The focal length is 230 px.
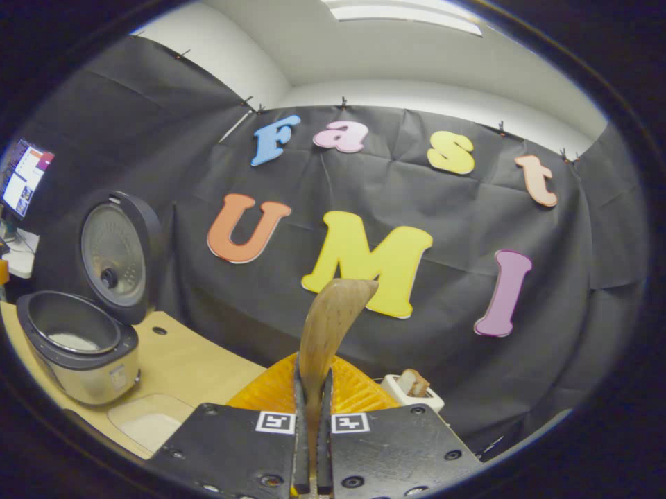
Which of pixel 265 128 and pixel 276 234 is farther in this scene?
pixel 265 128

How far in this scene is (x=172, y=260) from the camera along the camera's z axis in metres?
0.743

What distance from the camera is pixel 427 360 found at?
563 mm

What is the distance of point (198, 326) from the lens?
674 millimetres

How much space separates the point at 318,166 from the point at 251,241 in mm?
448

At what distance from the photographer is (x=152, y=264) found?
0.728 feet

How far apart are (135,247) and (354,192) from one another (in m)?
0.714

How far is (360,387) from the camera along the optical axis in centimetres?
9.3

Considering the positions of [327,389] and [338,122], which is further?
[338,122]

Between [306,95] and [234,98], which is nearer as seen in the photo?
[234,98]

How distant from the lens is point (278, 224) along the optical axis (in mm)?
795

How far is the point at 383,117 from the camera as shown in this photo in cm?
95.1

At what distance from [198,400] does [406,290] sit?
0.649 metres

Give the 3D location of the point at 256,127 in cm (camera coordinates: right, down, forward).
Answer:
(-44.3, -84.4, 109.2)

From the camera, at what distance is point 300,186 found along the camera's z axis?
85.3cm

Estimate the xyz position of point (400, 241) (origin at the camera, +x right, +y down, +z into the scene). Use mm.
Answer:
(218, -29, 693)

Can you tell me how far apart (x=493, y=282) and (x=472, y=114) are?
1.503m
